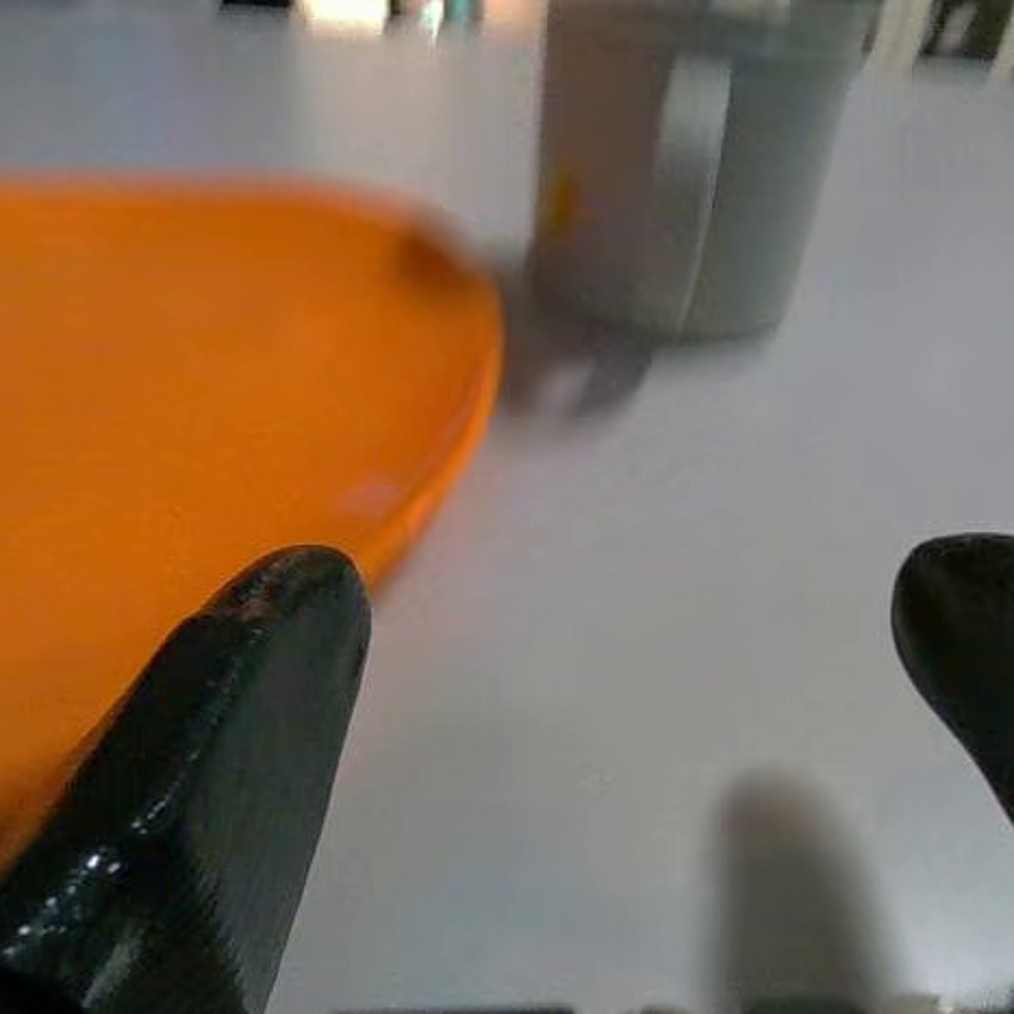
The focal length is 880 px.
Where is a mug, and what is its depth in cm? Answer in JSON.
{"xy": [691, 155], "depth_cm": 19.8}
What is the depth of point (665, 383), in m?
0.215
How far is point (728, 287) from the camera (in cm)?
22.1
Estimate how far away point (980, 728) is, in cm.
9.1
